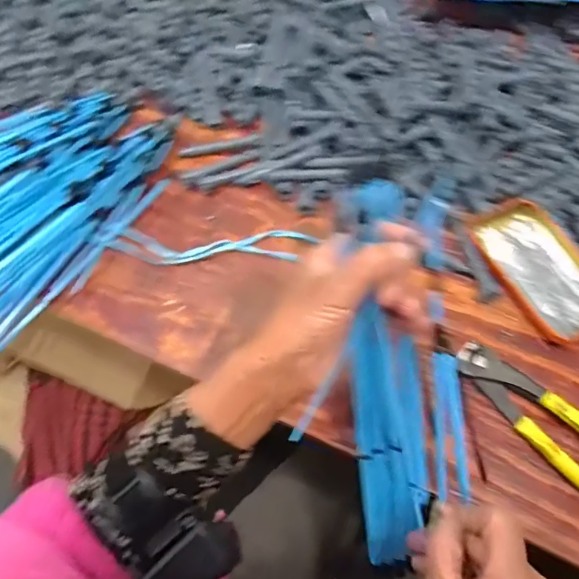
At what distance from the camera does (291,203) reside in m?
0.555

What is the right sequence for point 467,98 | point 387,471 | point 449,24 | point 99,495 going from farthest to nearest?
point 449,24 > point 467,98 > point 387,471 > point 99,495

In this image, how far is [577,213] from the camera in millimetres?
534

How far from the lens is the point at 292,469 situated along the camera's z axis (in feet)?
2.223

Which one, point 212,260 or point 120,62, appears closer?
point 212,260

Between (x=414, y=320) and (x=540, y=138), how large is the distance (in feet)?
1.189

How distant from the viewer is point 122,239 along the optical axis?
1.769ft

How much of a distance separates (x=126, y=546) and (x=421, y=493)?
0.209m

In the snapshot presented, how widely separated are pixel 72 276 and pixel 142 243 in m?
0.076

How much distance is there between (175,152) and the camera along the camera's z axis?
0.592 metres

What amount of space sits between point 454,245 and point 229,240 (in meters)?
0.230

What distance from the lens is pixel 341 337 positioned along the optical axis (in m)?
0.334

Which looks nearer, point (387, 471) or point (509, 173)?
point (387, 471)

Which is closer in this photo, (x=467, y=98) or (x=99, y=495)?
(x=99, y=495)

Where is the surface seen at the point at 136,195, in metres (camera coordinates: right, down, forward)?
(-0.164, -0.101, 0.558)

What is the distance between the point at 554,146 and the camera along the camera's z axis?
576 mm

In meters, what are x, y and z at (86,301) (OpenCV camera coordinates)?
(-0.201, 0.012, 0.513)

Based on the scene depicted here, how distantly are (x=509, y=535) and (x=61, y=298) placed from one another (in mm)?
431

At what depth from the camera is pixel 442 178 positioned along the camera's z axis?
1.766 feet

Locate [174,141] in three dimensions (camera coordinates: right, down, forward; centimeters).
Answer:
(-13.3, -17.0, 59.8)

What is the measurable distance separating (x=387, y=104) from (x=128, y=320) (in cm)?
36.2

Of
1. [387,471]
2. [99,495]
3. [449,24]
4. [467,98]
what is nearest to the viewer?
[99,495]

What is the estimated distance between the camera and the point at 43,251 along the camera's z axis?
0.515 metres
